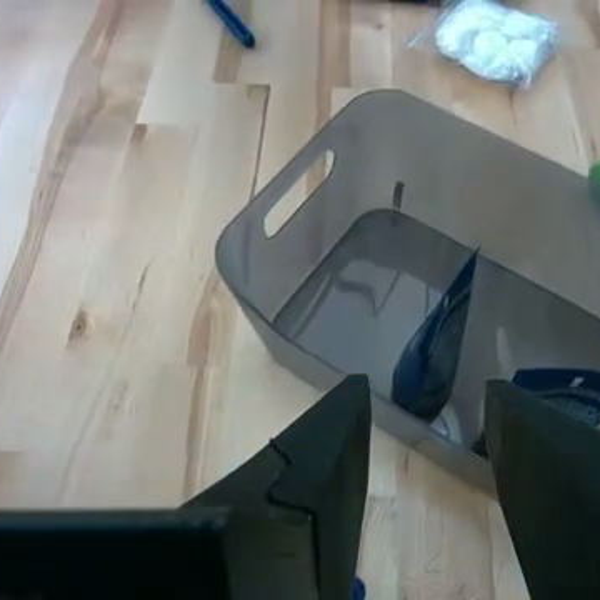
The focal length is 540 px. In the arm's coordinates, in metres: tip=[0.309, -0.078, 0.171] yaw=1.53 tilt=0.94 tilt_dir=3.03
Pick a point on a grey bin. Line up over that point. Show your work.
Grey bin: at (575, 250)
Where the gripper would land: (369, 545)
Error right in the picture ≈ 0.104 m
Error up in the picture ≈ 0.137 m
Picture right, in the arm's axes = (cos(yaw), sin(yaw)) = (cos(1.53), sin(1.53)) = (0.041, 0.999)
Picture up, in the arm's axes = (-sin(yaw), cos(yaw)) = (-0.999, 0.041)
Move = error right · picture right + error up · picture up = 0.104 · (0.041, 0.999) + 0.137 · (-0.999, 0.041) = (-0.133, 0.110) m
Goal = tip + move = (0.309, -0.078) + (-0.133, 0.110) = (0.176, 0.032) m
Distance to move = √((-0.133)² + 0.110²) = 0.173 m
Lined up before the move (within 0.02 m)? 0.173 ≥ 0.02, so no
